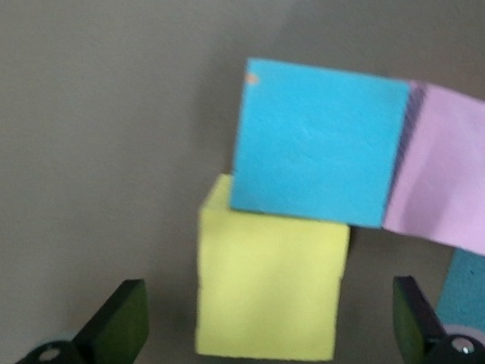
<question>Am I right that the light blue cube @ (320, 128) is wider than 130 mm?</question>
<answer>no</answer>
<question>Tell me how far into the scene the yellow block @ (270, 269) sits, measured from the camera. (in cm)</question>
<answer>It's about 16.5 cm away.</answer>
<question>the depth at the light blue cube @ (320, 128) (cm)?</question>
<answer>About 15.6 cm.</answer>
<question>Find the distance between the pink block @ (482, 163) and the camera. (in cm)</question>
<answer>The camera is 16.0 cm from the pink block @ (482, 163).</answer>
